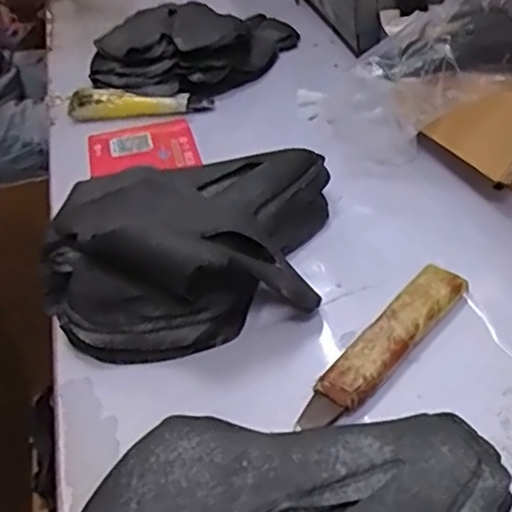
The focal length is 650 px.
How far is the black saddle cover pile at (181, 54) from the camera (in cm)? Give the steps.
Endpoints: (93, 42), (299, 42)
Actual size ≈ 28.9 cm
Size in pixels = 299 - 93 = 206 px
Distance = focal length × actual size / size in pixels = 650 × 28.9 / 206 = 91.2 cm
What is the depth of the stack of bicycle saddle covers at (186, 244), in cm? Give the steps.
Endpoints: (43, 249), (329, 215)
Actual size ≈ 24.5 cm
Size in pixels = √((329 - 43)² + (249 - 215)²) = 288 px
Distance = focal length × actual size / size in pixels = 650 × 24.5 / 288 = 55.3 cm
